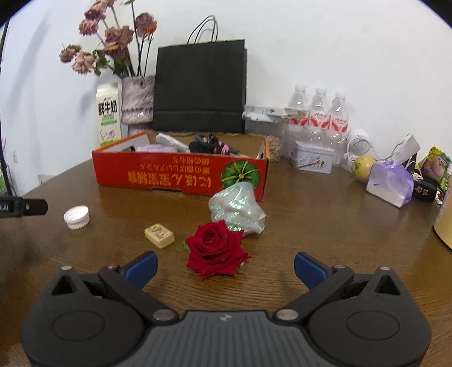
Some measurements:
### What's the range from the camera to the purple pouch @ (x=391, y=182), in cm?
34.5

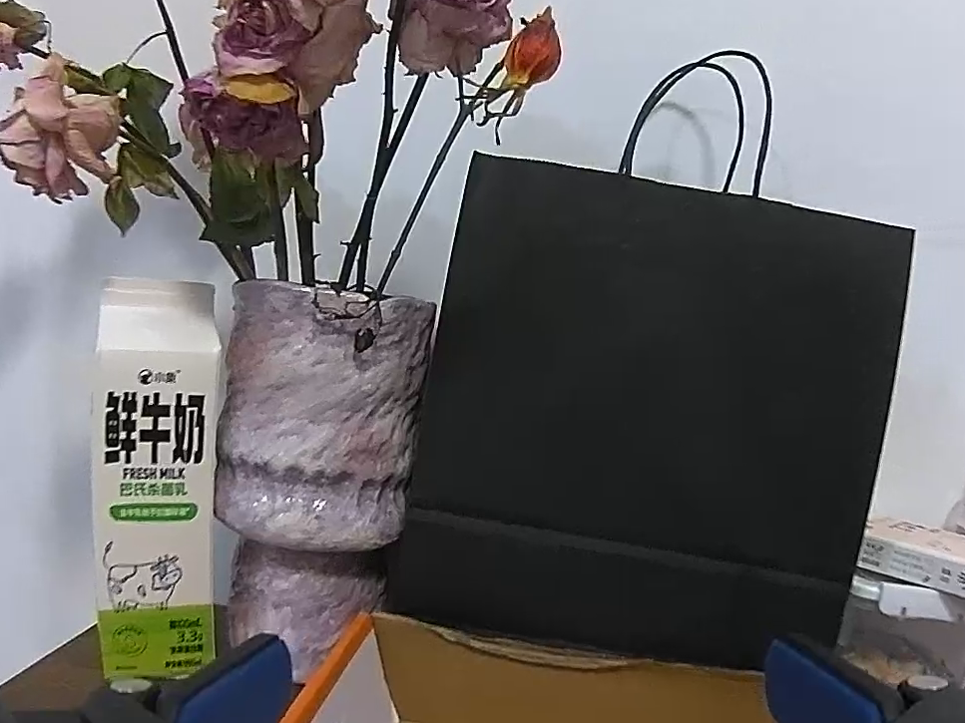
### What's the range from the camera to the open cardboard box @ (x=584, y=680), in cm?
38.8

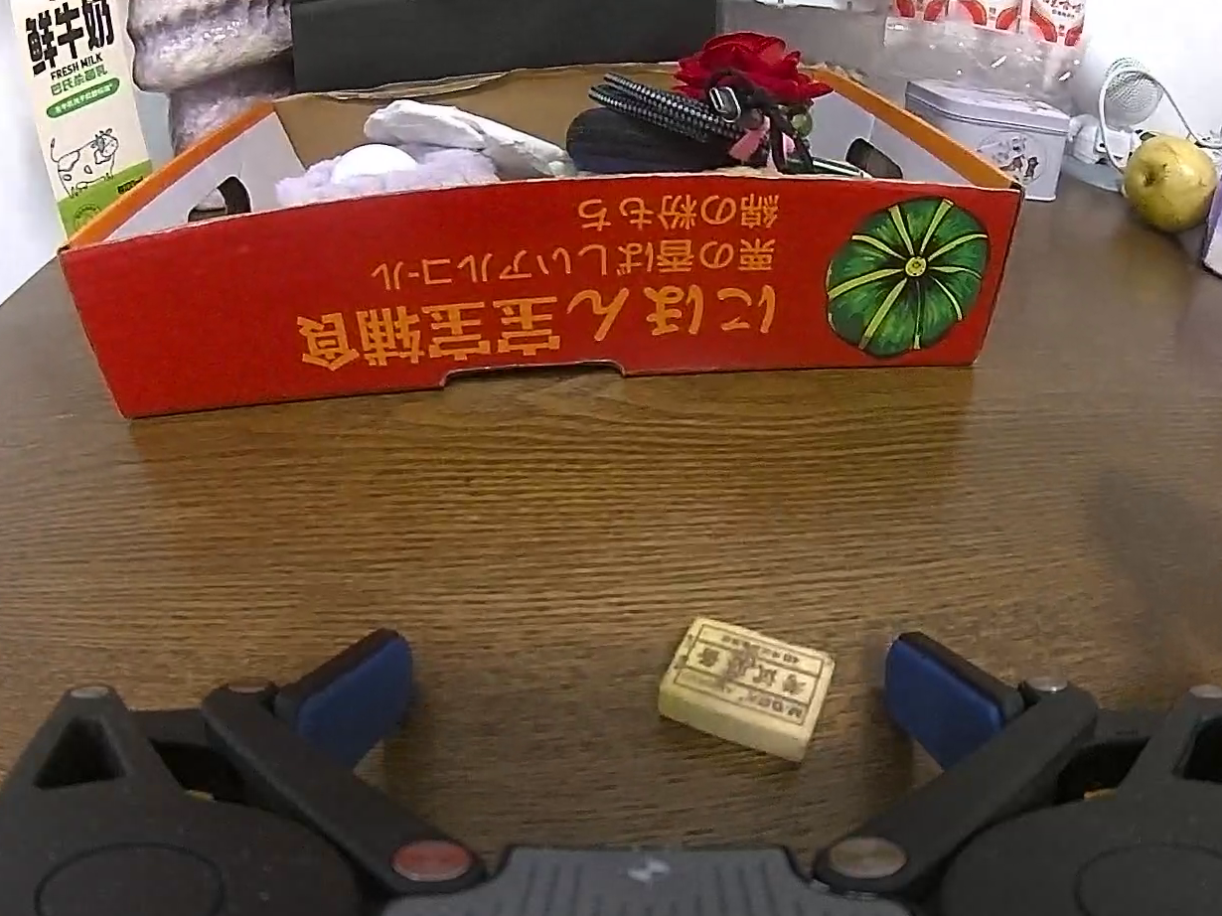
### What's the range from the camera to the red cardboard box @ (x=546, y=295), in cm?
22.0

